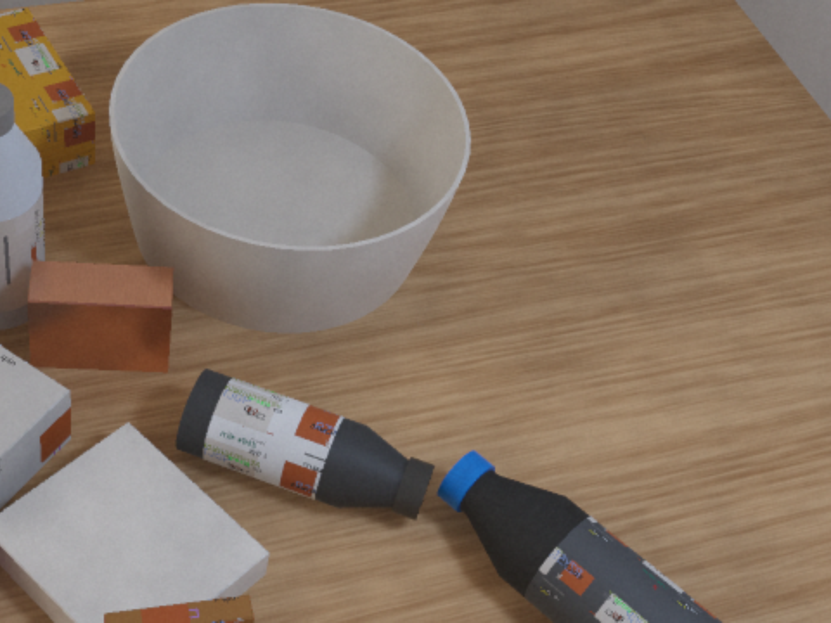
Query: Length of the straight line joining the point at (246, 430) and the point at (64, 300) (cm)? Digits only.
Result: 11.7
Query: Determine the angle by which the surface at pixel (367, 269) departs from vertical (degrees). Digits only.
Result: 9
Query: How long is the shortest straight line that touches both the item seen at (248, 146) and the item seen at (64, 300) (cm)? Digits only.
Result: 1.2
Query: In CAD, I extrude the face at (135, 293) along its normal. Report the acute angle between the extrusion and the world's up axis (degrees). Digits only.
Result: 0
